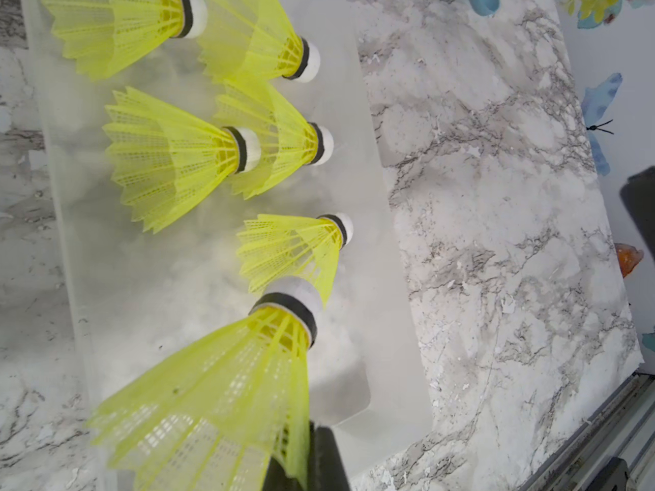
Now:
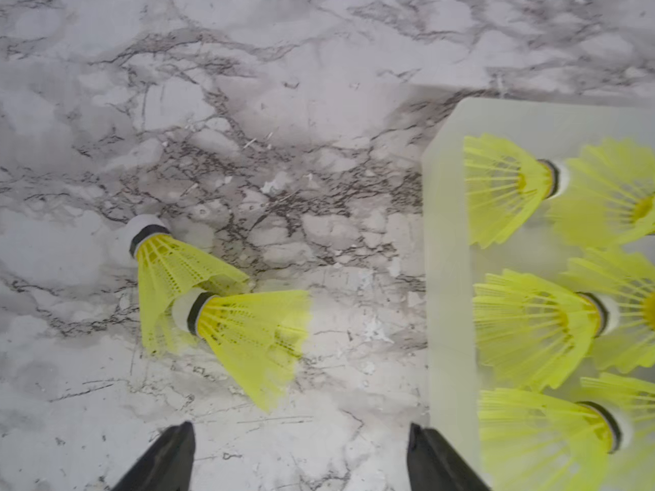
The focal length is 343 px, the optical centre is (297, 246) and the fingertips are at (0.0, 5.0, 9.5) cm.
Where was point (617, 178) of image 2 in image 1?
[242, 5]
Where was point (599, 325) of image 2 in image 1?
[239, 162]
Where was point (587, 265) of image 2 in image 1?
[231, 102]
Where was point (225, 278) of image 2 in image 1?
out of view
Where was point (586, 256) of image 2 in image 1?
[227, 92]
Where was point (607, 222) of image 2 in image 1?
[241, 55]
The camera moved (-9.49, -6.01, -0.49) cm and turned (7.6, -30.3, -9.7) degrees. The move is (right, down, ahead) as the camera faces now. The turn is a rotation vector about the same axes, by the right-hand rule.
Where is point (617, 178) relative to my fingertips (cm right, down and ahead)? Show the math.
Same point in image 1: (242, 5)
Lens distortion: small
Without the rotation = (242, 5) rotated by (-7.6, 30.3, 9.7) degrees = (466, 61)
Shift in x = 466 - 617 = -151 px
Pixels from centre = 466 - 297 = 169 px
Depth = (focal length * move right - pixels from centre * move ahead) / shift = (343 * (-9.49) - 169 * (-0.49)) / (-151) = (-3255.07 - (-82.81)) / (-151) = -3172.26 / (-151) = 21.0 cm
Right of the camera: about 19.6 cm
Down from the camera: about -4.0 cm
From the fingertips = (right, down, depth) - fingertips = (19.6, -4.0, 21.0) - (0.0, 5.0, 9.5) = (19.6, -9.0, 11.5) cm
If I closed now, would that point be between the fingertips? no
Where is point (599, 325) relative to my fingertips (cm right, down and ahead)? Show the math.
Same point in image 1: (239, 162)
Lens distortion: small
Without the rotation = (239, 162) rotated by (-7.6, 30.3, 9.7) degrees = (437, 213)
Shift in x = 437 - 599 = -162 px
Pixels from centre = 437 - 297 = 140 px
Depth = (focal length * move right - pixels from centre * move ahead) / shift = (343 * (-9.49) - 140 * (-0.49)) / (-162) = (-3255.07 - (-68.6)) / (-162) = -3186.47 / (-162) = 19.7 cm
Right of the camera: about 17.3 cm
Down from the camera: about 4.2 cm
From the fingertips = (right, down, depth) - fingertips = (17.3, 4.2, 19.7) - (0.0, 5.0, 9.5) = (17.3, -0.8, 10.2) cm
If I closed now, would that point be between the fingertips? no
